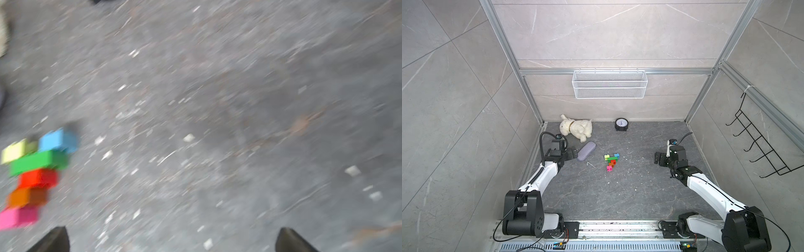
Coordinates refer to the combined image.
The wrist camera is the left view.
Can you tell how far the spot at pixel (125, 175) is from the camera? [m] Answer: Estimated at 0.26 m.
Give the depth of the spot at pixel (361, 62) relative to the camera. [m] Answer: I'd say 0.25 m.
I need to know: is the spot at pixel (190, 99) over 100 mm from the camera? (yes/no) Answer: Yes
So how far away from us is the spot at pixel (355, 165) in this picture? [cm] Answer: Estimated at 23 cm.
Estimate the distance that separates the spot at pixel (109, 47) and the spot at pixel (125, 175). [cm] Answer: ~19 cm
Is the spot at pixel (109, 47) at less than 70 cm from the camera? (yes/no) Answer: Yes
